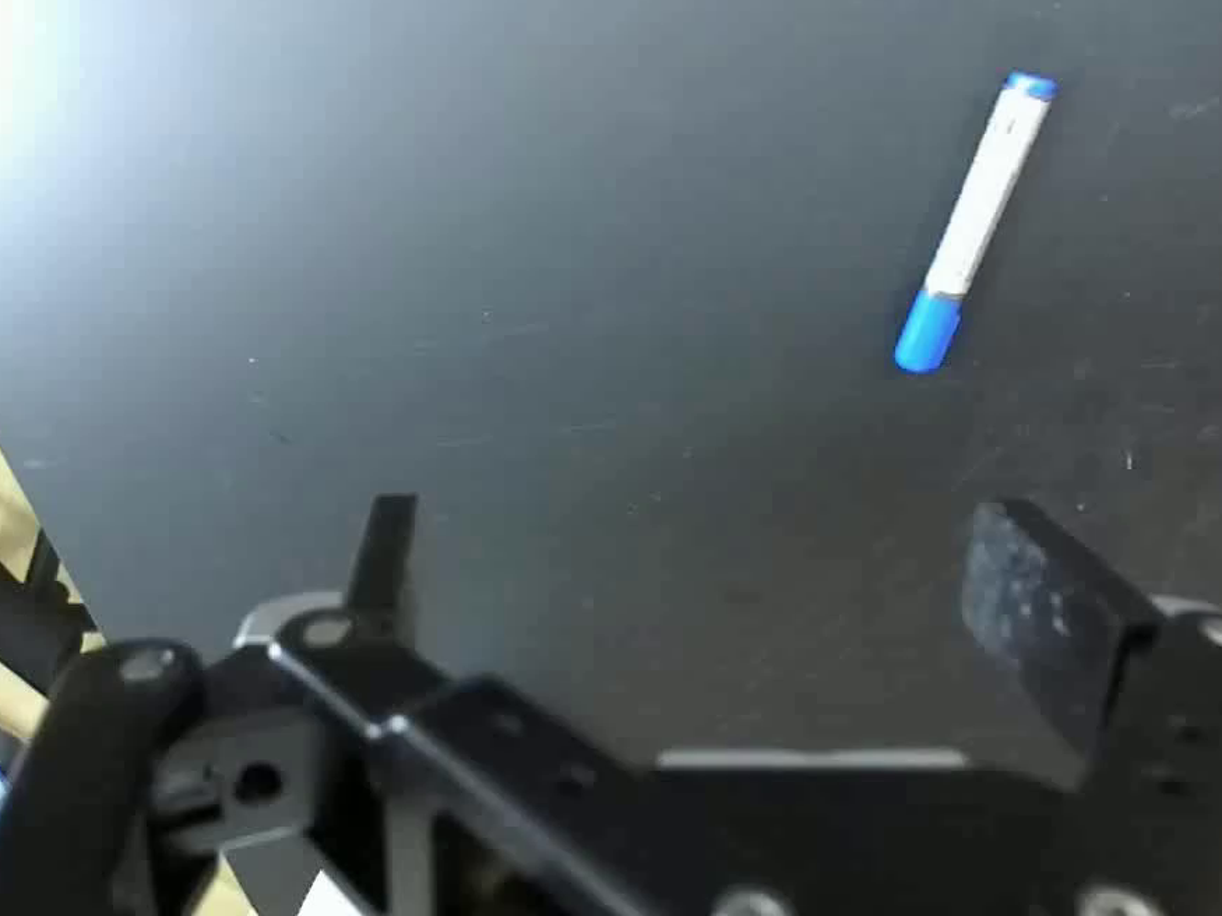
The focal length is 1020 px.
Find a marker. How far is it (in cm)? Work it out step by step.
Position in the image: (983, 210)
Opposite edges: (910, 372), (1035, 75)
Apparent size = sqrt((1035 - 910)^2 + (372 - 75)^2) = 322 px
Physical size: about 13.3 cm
Depth = focal length * physical size / apparent size = 1020 * 13.3 / 322 = 42.1 cm
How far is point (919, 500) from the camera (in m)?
0.511
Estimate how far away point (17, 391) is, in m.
0.615
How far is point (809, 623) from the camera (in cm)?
55.9
